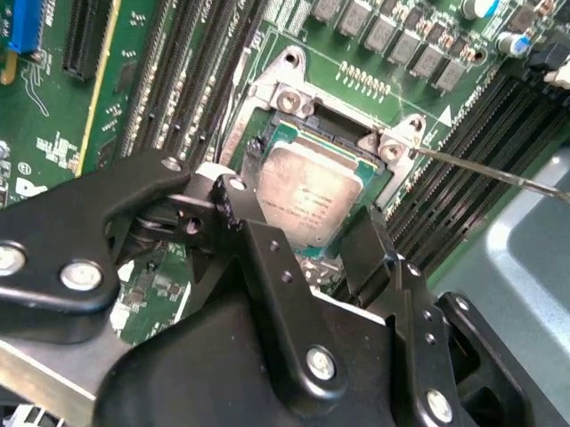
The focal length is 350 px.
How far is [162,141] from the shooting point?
14.1 centimetres

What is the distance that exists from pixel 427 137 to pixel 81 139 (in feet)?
0.464

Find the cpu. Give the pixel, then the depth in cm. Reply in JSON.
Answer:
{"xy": [312, 190], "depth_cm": 14.7}

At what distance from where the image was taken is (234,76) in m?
0.130

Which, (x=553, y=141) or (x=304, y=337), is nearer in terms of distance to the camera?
(x=304, y=337)

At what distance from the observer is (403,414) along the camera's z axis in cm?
6.6

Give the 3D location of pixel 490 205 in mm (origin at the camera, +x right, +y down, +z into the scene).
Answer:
(95, -3, 161)

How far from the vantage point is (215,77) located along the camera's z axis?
130 mm

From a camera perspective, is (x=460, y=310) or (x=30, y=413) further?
(x=30, y=413)

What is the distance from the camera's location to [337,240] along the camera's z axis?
0.167 metres

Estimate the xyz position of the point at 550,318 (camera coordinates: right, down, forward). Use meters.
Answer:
(0.100, 0.040, 0.131)

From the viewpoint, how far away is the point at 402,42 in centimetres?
12.1

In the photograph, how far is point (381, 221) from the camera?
0.147 metres

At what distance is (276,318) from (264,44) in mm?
99

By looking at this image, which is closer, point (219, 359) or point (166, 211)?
point (219, 359)

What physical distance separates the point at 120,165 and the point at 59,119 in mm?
68

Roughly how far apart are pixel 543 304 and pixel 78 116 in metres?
0.196

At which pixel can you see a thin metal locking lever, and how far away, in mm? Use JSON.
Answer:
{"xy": [499, 176], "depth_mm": 102}

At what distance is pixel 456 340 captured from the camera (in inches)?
4.11
